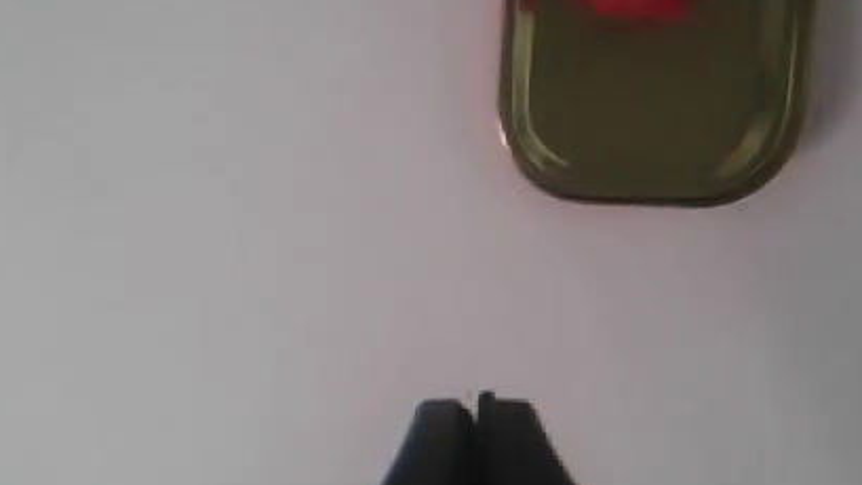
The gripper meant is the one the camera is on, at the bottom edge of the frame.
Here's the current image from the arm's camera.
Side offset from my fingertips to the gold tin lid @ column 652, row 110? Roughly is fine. 2 inches to the right, approximately.
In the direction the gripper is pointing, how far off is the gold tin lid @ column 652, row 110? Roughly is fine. 7 inches from the fingertips.
